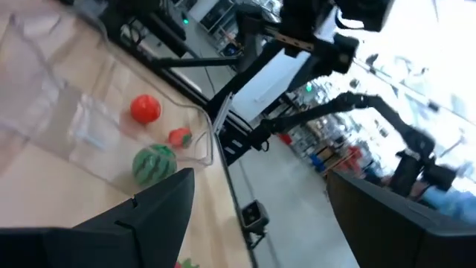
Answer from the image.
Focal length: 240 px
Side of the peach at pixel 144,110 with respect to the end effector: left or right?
left

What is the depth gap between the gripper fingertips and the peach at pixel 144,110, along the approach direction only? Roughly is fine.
approximately 0.35 m

